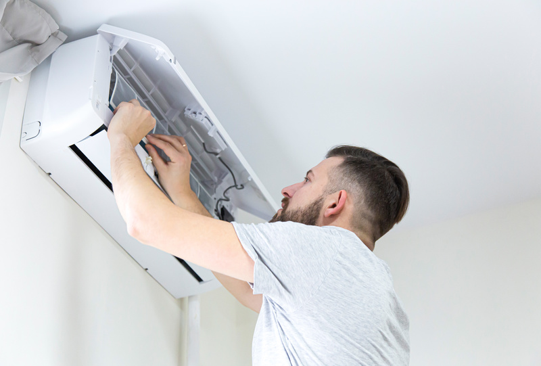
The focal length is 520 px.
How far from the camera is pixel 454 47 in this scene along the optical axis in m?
1.57

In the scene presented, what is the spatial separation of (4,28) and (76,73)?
17 cm

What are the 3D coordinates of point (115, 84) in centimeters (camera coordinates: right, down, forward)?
(-38, -24, 130)

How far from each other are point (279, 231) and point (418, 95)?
93 centimetres

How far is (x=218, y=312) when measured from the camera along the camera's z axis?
2135mm

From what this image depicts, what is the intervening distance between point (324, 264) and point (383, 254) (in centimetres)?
149

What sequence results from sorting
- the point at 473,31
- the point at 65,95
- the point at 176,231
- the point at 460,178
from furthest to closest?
the point at 460,178, the point at 473,31, the point at 65,95, the point at 176,231

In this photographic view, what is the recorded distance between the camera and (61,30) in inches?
53.9

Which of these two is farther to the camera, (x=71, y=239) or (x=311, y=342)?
(x=71, y=239)

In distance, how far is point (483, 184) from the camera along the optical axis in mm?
2178

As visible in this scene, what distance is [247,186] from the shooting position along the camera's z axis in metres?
1.67

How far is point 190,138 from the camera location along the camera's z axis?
61.1 inches

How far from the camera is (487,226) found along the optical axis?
2320mm

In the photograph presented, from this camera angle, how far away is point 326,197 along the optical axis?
1.30 meters

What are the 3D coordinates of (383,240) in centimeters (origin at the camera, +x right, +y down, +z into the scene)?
(54, 27, 250)

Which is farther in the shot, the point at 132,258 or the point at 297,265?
the point at 132,258

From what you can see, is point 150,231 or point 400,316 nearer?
point 150,231

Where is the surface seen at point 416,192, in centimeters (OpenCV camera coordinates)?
(62, 4, 223)

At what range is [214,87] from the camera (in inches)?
65.6

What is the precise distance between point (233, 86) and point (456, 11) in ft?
2.26

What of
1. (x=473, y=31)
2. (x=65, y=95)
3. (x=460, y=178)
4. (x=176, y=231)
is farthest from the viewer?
(x=460, y=178)

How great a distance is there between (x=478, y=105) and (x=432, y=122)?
0.53ft

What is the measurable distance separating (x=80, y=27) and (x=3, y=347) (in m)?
0.80
